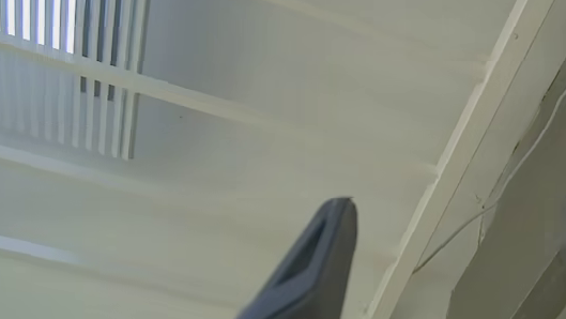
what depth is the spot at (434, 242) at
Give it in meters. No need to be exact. 1.09 m.
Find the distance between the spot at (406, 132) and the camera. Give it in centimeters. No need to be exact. 109 cm.
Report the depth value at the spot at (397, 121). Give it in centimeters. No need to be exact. 108 cm.
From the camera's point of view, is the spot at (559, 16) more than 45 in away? Nope.
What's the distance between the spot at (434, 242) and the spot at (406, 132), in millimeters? 247 mm.
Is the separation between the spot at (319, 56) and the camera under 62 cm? Nope.
